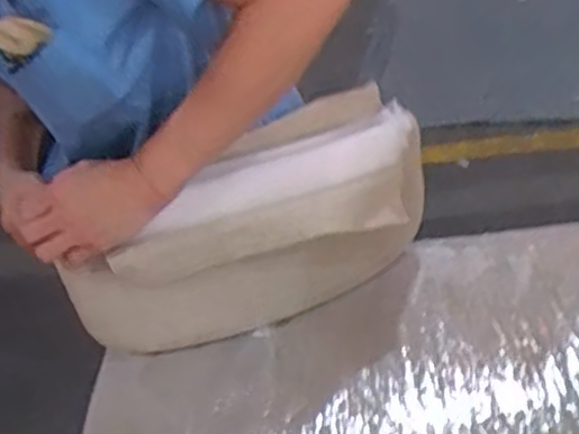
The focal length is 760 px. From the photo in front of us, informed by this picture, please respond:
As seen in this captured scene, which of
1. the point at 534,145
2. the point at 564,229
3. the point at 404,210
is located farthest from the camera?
the point at 534,145

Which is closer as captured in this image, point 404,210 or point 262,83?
point 262,83

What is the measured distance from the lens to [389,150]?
884 millimetres

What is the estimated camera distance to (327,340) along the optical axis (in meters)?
0.97

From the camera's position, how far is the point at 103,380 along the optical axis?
34.78 inches

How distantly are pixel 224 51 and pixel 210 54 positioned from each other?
0.115 feet

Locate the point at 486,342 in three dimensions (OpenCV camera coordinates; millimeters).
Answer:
(235, 150, 901)

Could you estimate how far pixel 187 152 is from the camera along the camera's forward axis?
767 mm

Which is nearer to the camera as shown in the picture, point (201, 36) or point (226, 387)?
point (201, 36)

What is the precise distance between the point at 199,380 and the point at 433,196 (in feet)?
5.35

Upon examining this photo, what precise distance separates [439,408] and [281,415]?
17.2 cm

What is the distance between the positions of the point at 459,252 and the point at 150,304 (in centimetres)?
41.2

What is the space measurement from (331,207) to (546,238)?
1.092ft

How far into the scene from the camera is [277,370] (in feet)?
2.79

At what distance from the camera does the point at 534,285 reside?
95.1cm

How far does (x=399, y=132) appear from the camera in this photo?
89.1 centimetres

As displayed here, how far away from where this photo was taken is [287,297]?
912 mm

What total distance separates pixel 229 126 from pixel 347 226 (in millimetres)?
193

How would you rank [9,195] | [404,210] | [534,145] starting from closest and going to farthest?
[9,195] < [404,210] < [534,145]

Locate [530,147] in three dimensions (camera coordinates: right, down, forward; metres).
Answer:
(0.805, -0.231, 2.518)

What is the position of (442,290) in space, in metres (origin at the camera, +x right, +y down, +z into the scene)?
(0.193, 0.093, 0.952)

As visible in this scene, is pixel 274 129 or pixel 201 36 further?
pixel 274 129

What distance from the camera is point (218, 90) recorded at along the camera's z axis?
2.397 feet
